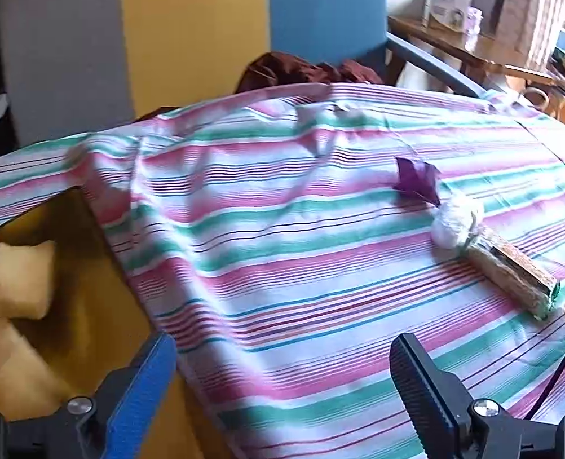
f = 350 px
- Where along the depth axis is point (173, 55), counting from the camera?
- 79.2 centimetres
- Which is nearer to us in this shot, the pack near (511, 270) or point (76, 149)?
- The pack near (511, 270)
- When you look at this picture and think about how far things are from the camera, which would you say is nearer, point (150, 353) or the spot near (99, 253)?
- Point (150, 353)
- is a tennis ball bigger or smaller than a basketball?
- a tennis ball is much smaller than a basketball.
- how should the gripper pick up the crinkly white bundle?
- close the fingers gently around its middle so it doesn't get crushed or torn.
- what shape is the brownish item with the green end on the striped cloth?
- it's a long, narrow bar shape.
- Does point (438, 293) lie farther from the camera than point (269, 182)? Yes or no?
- No
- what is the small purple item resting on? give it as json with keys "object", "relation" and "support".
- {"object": "small purple item", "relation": "on", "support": "striped cloth"}
